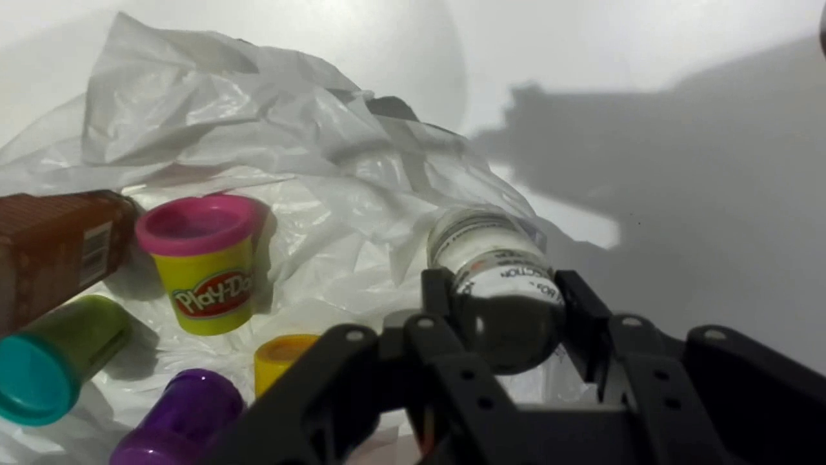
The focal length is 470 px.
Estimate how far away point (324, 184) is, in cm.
22.1
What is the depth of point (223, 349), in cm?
26.9
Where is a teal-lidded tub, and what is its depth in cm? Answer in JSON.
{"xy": [52, 367], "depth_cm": 22.0}
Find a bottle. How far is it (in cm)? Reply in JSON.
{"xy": [506, 278], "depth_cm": 15.2}
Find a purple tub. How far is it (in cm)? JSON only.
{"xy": [184, 419], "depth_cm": 25.0}
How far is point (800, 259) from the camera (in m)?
0.224
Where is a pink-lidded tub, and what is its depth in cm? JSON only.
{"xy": [200, 264], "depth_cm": 20.6}
